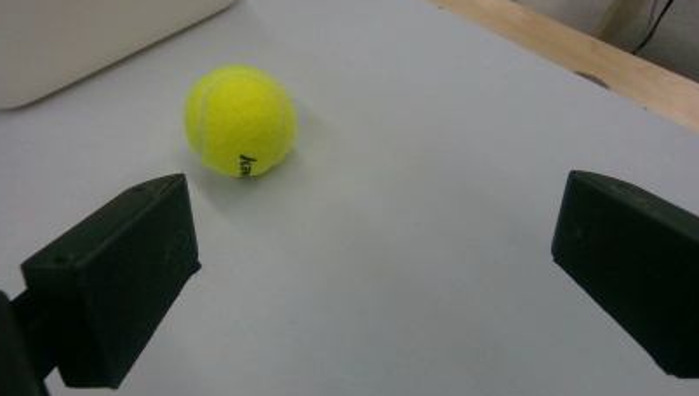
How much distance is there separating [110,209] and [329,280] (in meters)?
0.151

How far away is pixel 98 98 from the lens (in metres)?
0.292

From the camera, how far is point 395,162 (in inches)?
10.34

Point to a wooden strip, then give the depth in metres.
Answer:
(590, 58), 0.363 metres

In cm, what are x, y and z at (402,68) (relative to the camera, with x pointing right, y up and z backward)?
(4.5, 11.0, -32.1)

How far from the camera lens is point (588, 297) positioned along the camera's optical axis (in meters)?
0.211

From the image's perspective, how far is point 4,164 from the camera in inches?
10.02

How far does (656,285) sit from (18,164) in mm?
340

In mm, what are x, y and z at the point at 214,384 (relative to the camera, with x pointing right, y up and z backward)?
(-65, -91, -183)

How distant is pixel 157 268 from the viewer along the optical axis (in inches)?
3.01

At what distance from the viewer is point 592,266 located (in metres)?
0.083

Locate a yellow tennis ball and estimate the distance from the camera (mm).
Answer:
(242, 118), 203 mm

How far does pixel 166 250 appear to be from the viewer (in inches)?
3.13

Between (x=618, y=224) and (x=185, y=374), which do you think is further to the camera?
(x=185, y=374)

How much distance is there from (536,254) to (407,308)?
86 millimetres

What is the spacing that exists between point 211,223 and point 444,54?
242mm

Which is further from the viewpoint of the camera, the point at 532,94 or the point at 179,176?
the point at 532,94

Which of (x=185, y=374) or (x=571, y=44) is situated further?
(x=571, y=44)

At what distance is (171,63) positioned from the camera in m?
0.318
